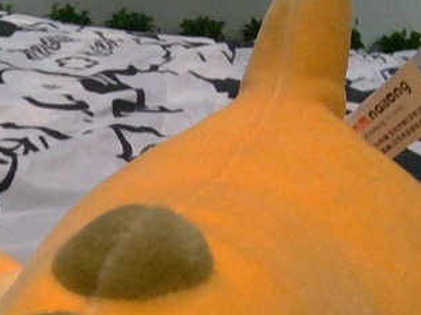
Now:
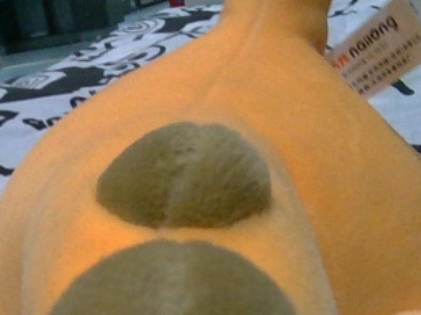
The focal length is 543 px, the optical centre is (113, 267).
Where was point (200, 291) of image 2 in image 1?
moved
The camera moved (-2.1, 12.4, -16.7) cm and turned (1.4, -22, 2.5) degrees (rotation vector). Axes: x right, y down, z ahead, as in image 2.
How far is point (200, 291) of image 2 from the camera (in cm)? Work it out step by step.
In image 1: it moved, so can't triangulate
Estimated depth ≈ 8.2 cm
